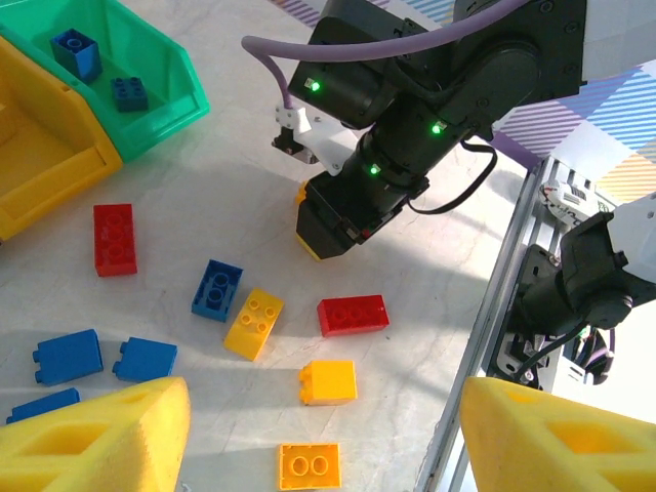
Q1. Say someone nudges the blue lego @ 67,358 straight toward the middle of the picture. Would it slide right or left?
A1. right

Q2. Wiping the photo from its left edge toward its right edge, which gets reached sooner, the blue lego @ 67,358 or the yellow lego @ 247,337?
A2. the blue lego

